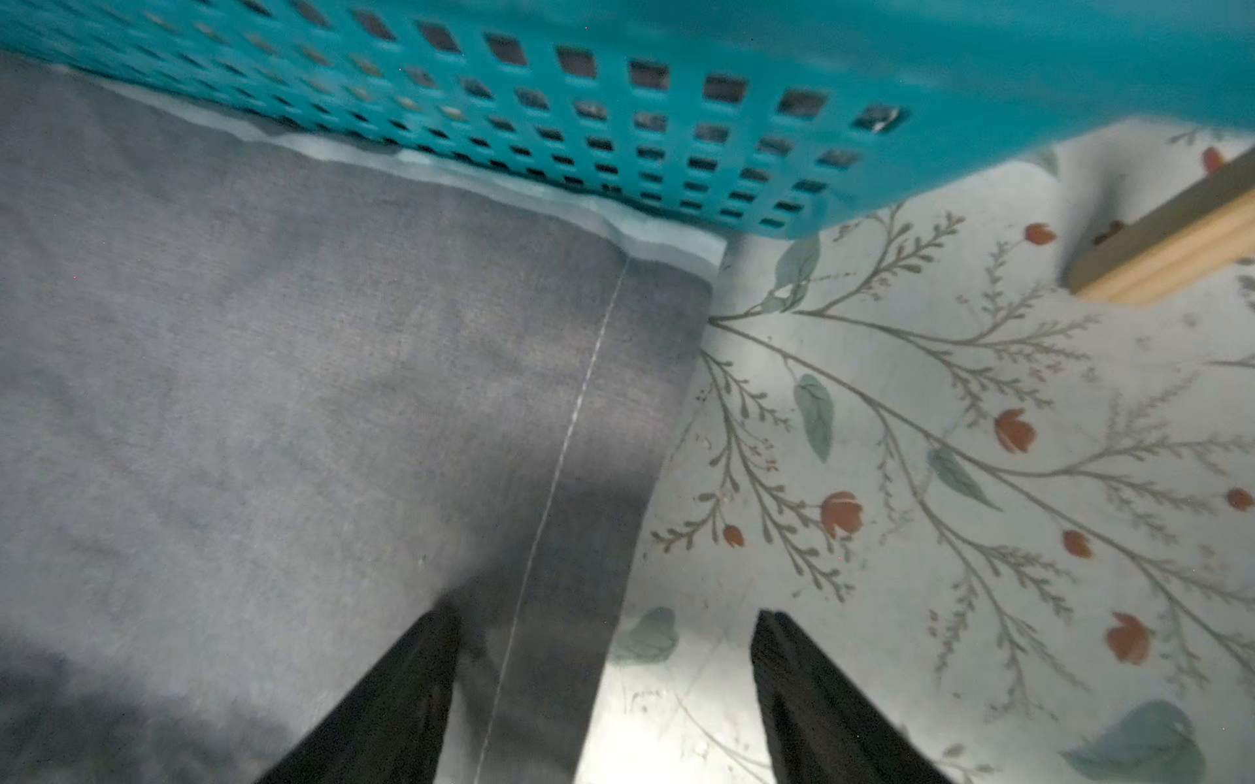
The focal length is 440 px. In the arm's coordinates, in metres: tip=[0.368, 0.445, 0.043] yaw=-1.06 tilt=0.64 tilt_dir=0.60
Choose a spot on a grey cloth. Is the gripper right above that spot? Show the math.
Grey cloth: pixel (302, 352)
Spot straight below the gripper: (616, 637)
Gap right in the image ≈ -0.071 m
Gap up in the image ≈ 0.057 m
Image right, in the arm's axes = (cos(yaw), sin(yaw)) = (cos(-1.06), sin(-1.06)) = (0.489, -0.872)
Image up, in the arm's axes = (-sin(yaw), cos(yaw)) = (0.872, 0.489)
Move = gap right × image right + gap up × image up = -0.071 × (0.489, -0.872) + 0.057 × (0.872, 0.489) = (0.015, 0.090) m
Goal = tip + move = (0.368, 0.445) + (0.015, 0.090) = (0.383, 0.535) m
Distance to move = √(0.015² + 0.090²) = 0.091 m
Lined up (within 0.02 m)? 0.091 ≥ 0.02, so no
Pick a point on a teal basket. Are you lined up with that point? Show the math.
Teal basket: pixel (742, 115)
Spot straight below the gripper: (616, 637)
Gap right in the image ≈ 0.021 m
Gap up in the image ≈ 0.083 m
Image right, in the arm's axes = (cos(yaw), sin(yaw)) = (cos(-1.06), sin(-1.06)) = (0.489, -0.872)
Image up, in the arm's axes = (-sin(yaw), cos(yaw)) = (0.872, 0.489)
Move = gap right × image right + gap up × image up = 0.021 × (0.489, -0.872) + 0.083 × (0.872, 0.489) = (0.083, 0.022) m
Goal = tip + move = (0.368, 0.445) + (0.083, 0.022) = (0.451, 0.467) m
Distance to move = √(0.083² + 0.022²) = 0.086 m
Lined up (within 0.02 m)? 0.086 ≥ 0.02, so no
